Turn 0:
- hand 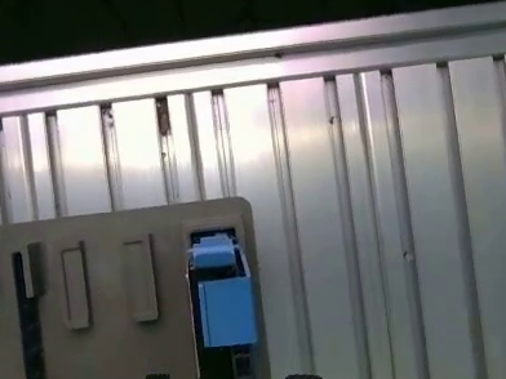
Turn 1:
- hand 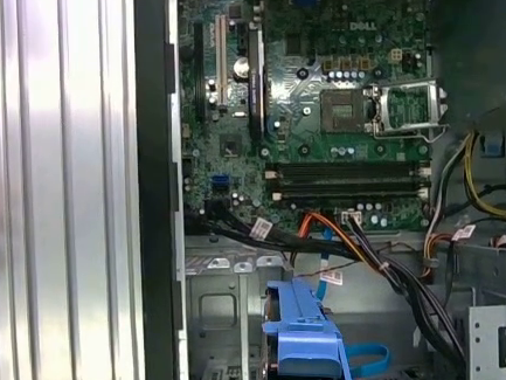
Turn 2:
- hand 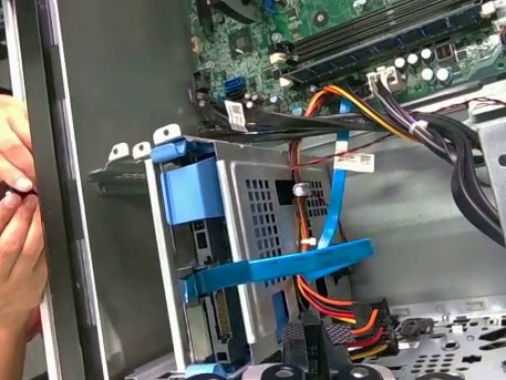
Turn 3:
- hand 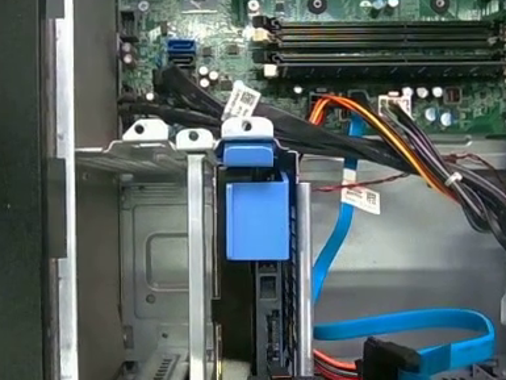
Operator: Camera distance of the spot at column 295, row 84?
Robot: Approximately 31.5 cm
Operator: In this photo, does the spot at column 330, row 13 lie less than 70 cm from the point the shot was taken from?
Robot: Yes
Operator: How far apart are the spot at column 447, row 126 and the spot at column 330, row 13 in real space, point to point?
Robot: Approximately 10.0 cm
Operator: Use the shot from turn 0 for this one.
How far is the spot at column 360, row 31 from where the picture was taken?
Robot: Approximately 36.9 cm
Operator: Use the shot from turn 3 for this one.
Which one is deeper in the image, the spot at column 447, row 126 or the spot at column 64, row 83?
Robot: The spot at column 447, row 126
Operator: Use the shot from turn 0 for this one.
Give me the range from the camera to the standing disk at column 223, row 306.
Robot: Approximately 19.9 cm
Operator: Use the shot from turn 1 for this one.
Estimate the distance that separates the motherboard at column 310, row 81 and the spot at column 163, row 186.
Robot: Approximately 22.6 cm
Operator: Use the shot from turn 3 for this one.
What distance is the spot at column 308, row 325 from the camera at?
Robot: Approximately 18.8 cm
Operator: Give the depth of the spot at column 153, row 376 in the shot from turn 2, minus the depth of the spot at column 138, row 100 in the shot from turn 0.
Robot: -12.1 cm
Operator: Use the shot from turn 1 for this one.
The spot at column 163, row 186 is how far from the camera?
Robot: Approximately 29.8 cm
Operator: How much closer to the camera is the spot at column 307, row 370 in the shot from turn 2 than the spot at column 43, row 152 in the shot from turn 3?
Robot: 4.0 cm
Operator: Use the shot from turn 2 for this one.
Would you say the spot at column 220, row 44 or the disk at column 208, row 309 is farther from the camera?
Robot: The spot at column 220, row 44
